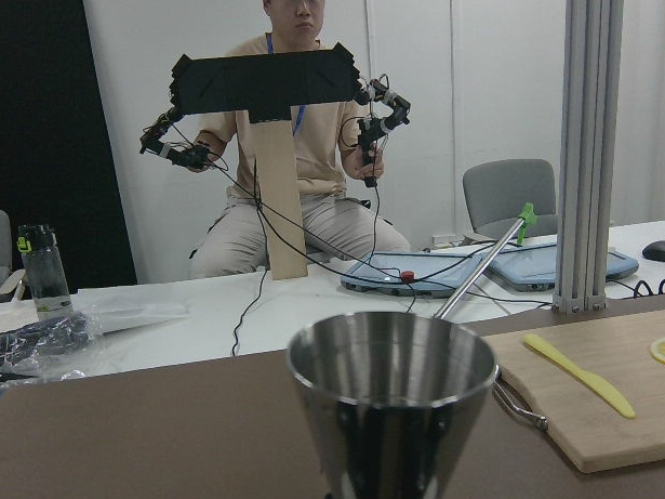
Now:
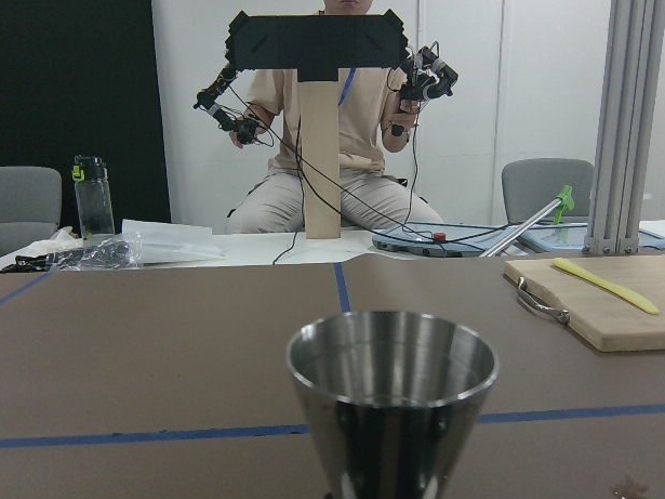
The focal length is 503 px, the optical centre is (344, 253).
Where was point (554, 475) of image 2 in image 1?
out of view
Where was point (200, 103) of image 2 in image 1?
[146, 146]
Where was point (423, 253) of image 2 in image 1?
[392, 293]
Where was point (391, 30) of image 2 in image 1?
[342, 65]
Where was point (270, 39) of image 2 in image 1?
[217, 82]
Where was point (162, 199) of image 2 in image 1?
[120, 233]
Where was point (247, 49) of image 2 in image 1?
[193, 93]
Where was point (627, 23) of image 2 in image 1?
[581, 88]
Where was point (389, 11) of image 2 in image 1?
[338, 44]
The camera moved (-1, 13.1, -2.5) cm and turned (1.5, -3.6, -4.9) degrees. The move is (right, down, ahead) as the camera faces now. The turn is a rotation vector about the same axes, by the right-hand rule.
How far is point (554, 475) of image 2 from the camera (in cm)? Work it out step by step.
Match in image 1: out of view, so can't triangulate
Estimated depth ≈ 28.6 cm
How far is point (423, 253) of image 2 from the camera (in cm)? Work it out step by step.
Match in image 1: (392, 293)
Lens distortion: small
Corrected for the turn = (392, 293) rotated by (-1.5, 3.6, 4.9) degrees = (420, 312)
Parallax in y = 312 − 253 = 59 px
Pixels from centre = 312 − 253 = 59 px
Depth = (focal length × move down − pixels from centre × move ahead) / parallax = (503 × 13.1 − 59 × (-2.5)) / 59 = (6589.3 − (-147.5)) / 59 = 6736.8 / 59 = 114.2 cm
